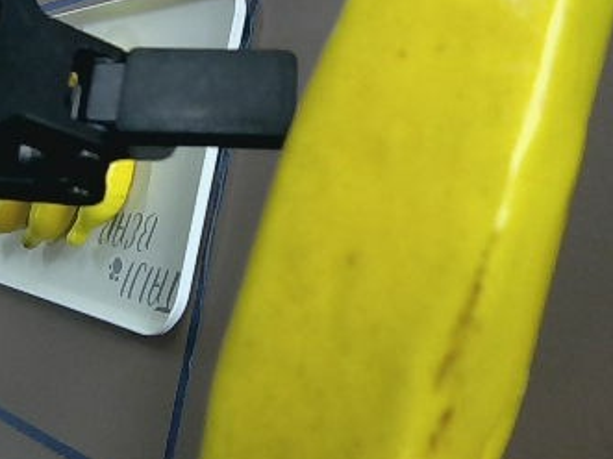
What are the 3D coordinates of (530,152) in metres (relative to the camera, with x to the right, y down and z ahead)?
(0.028, -0.010, 0.108)

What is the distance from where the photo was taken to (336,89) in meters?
0.12

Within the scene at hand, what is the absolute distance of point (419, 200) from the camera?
111mm

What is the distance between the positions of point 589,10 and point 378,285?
4.5cm

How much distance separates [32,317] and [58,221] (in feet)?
0.34

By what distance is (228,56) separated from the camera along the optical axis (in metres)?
0.23

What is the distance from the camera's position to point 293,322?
119 mm

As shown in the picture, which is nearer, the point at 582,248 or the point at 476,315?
the point at 476,315

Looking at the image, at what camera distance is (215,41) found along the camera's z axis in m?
0.62

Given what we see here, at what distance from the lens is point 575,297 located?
0.38 m

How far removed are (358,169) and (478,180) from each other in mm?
17

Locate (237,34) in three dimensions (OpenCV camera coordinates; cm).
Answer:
(-4.8, -13.8, 59.3)

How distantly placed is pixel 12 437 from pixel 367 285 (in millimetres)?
702

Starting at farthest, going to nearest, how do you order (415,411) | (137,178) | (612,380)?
(137,178) → (612,380) → (415,411)

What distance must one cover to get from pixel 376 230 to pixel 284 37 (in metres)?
0.47

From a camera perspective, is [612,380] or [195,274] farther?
[195,274]

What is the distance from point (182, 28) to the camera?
657 millimetres

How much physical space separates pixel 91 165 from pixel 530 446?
247 millimetres

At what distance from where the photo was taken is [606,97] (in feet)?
1.27

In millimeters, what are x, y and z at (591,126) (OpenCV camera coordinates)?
(127, -46, 391)

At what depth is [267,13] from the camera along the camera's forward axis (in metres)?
0.58

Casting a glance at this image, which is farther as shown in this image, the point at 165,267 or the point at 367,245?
the point at 165,267

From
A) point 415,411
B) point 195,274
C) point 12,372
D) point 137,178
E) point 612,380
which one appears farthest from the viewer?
point 12,372
